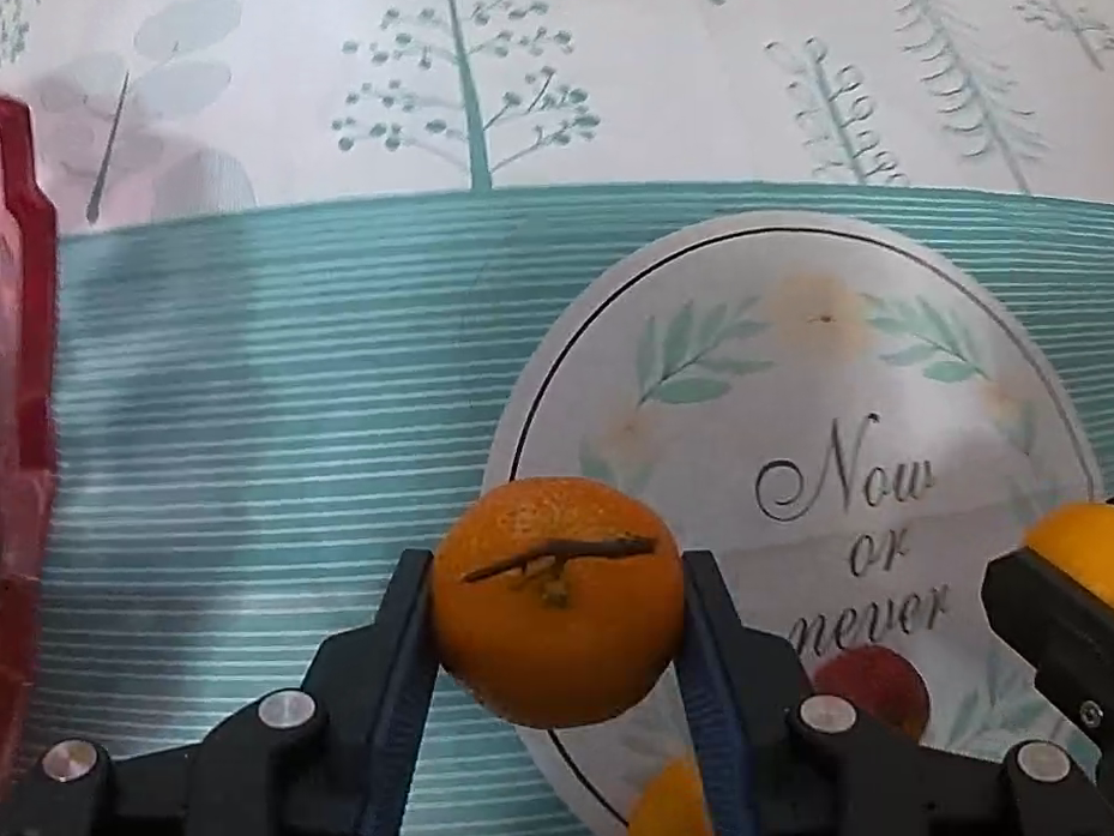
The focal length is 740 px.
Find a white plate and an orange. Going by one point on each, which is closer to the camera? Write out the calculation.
White plate: at (819, 400), depth ≈ 19.8 cm
Orange: at (559, 578), depth ≈ 9.6 cm
Comparison: 9.6 < 19.8
Closer: orange
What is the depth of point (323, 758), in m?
0.073
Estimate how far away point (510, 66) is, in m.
0.231
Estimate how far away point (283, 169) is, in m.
0.211
